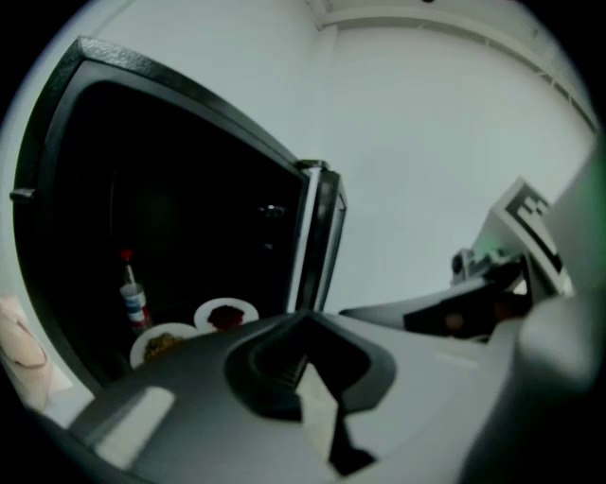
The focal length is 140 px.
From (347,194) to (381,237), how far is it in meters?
0.25

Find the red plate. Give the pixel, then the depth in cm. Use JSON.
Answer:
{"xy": [225, 312], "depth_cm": 30.8}

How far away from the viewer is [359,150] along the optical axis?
1.907ft

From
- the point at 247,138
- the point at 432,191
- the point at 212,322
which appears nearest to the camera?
the point at 247,138

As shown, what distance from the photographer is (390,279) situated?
0.57 meters

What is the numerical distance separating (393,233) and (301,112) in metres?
0.80

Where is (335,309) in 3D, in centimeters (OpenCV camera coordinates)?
(15.7, 35.2, 68.7)

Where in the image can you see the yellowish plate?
[159, 345]

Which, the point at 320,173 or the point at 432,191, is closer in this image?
the point at 320,173

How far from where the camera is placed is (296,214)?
0.933ft

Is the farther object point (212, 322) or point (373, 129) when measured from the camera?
point (373, 129)

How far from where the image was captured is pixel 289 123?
642mm

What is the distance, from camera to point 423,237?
494 millimetres

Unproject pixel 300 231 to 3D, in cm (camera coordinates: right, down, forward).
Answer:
(-1.0, -2.3, 30.4)

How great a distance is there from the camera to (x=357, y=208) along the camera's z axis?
2.011 ft

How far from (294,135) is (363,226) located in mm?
602

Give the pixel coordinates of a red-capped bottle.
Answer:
(133, 298)

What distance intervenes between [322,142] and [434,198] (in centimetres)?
58.4

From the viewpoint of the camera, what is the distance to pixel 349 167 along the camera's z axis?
607 millimetres

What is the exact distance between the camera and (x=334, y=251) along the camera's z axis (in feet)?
2.09
